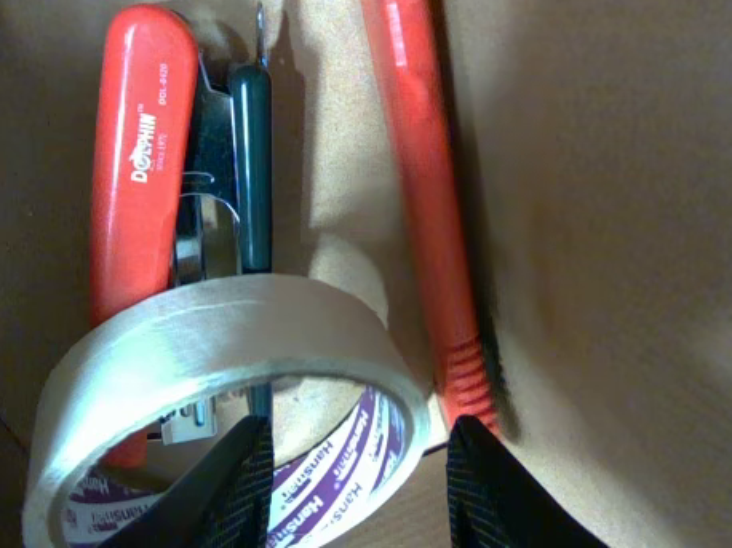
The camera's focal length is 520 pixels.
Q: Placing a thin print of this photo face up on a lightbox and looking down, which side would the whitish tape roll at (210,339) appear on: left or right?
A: Left
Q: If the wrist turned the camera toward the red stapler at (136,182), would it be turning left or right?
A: Left
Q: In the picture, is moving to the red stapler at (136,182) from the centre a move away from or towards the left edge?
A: Towards
